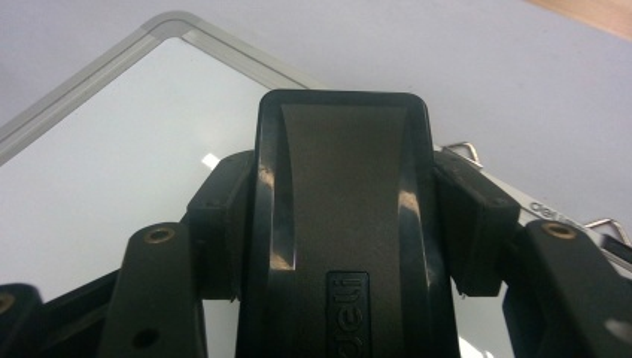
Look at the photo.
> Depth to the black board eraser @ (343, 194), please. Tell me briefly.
From the viewpoint of this photo, the black board eraser @ (343, 194) is 3.4 inches away.
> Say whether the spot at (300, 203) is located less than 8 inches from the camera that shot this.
yes
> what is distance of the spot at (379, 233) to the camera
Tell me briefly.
Along the camera's viewing axis, the spot at (379, 233) is 3.2 inches out.
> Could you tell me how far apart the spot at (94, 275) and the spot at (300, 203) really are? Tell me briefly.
The estimated distance from the spot at (300, 203) to the spot at (94, 275) is 3.8 inches.
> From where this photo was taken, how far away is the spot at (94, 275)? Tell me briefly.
The camera is separated from the spot at (94, 275) by 5.0 inches.
